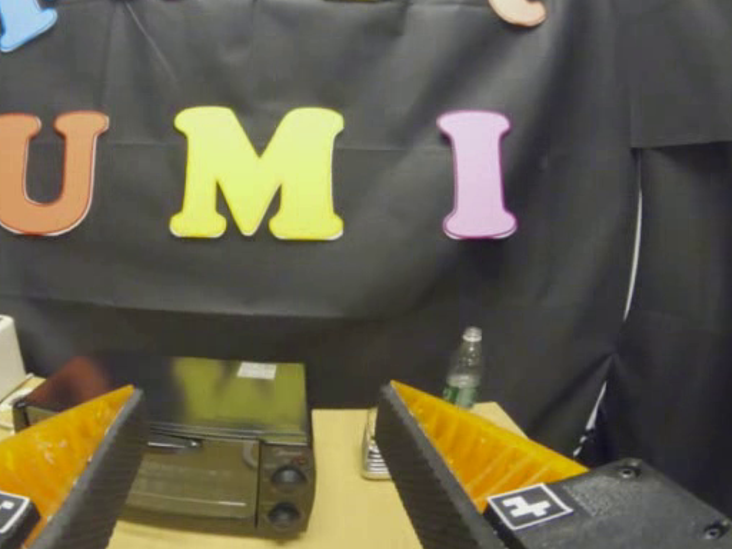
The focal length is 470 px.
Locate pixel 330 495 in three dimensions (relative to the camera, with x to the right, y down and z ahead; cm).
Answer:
(-3.0, 36.5, 59.4)

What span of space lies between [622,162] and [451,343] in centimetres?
66.5

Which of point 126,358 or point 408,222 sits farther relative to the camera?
point 408,222

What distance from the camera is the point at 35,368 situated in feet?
2.58

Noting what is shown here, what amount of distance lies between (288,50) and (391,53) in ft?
0.76

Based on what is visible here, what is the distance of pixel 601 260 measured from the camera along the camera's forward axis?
1.03m

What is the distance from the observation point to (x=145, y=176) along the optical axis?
2.741 ft

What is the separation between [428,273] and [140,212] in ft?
2.03

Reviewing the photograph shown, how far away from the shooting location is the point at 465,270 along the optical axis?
99.3 centimetres

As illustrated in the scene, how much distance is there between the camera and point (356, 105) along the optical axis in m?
0.92

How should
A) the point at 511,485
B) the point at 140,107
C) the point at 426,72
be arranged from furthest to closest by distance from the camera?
the point at 426,72 > the point at 140,107 > the point at 511,485

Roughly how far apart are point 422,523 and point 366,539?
0.51 metres

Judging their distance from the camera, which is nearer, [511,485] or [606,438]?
[511,485]

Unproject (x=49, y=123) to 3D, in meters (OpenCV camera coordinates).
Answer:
(-0.651, -0.350, 0.738)

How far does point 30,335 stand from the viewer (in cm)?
77.7

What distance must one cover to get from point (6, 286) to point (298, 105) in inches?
30.36

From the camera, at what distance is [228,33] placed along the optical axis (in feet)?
2.69

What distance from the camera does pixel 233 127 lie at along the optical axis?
0.87 meters

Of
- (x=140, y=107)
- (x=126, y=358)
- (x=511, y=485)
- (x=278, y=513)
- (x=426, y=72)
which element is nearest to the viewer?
(x=511, y=485)

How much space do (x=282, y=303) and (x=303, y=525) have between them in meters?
0.56

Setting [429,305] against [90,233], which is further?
[429,305]

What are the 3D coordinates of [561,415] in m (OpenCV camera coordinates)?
(0.544, 0.435, 1.101)

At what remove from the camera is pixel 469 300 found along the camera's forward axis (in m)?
1.00
